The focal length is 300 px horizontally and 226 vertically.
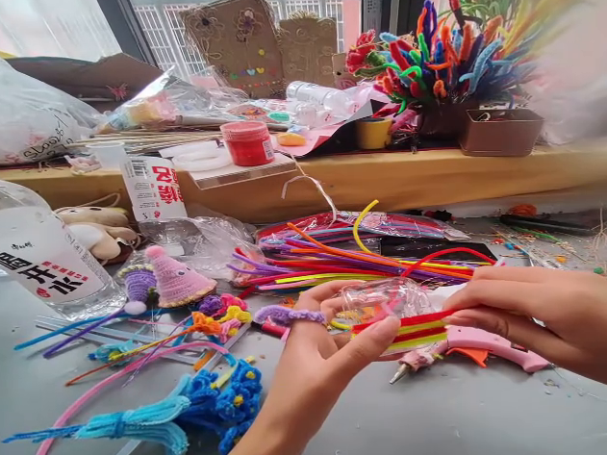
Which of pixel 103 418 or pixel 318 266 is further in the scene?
pixel 318 266

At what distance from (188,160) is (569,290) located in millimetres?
459

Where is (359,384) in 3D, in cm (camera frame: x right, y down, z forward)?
(4.9, 18.4, 24.0)

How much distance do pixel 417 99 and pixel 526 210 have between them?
32.8cm

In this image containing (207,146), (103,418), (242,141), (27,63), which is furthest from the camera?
(27,63)

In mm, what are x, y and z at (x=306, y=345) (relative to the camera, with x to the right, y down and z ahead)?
(2, 93, 169)

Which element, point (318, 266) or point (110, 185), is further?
point (110, 185)

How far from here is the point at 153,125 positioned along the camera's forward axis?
0.620 metres

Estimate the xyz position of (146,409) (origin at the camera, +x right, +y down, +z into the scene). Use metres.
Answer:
(-0.111, 0.172, 0.208)

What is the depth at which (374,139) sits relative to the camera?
0.517 metres

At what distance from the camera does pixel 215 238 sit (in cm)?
40.7

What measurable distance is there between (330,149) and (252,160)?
0.572 ft

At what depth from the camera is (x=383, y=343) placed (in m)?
0.142

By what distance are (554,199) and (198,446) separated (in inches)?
27.69

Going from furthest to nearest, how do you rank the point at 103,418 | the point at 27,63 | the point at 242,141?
the point at 27,63 → the point at 242,141 → the point at 103,418

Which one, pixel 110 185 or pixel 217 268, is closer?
pixel 217 268

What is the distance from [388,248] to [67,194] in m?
0.503

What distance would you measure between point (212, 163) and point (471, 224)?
445 mm

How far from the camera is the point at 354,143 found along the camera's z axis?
1.730 feet

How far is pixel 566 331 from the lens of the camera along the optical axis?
0.347 feet

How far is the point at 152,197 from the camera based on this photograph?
0.434 m

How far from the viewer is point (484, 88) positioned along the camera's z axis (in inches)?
20.05

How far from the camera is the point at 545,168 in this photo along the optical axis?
456mm
